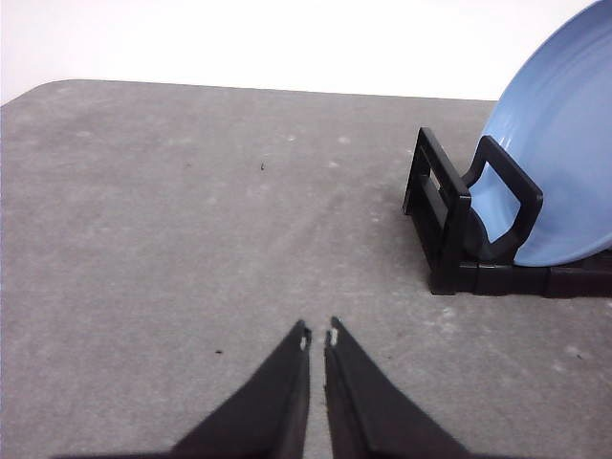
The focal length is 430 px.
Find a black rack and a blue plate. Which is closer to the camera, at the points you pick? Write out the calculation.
Black rack: pixel (466, 263), depth ≈ 30.7 cm
Blue plate: pixel (551, 117), depth ≈ 36.0 cm
Compare the depths: 30.7 < 36.0
Answer: black rack
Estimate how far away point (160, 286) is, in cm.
29.8
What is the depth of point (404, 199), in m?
0.424
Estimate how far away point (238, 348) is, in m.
0.257
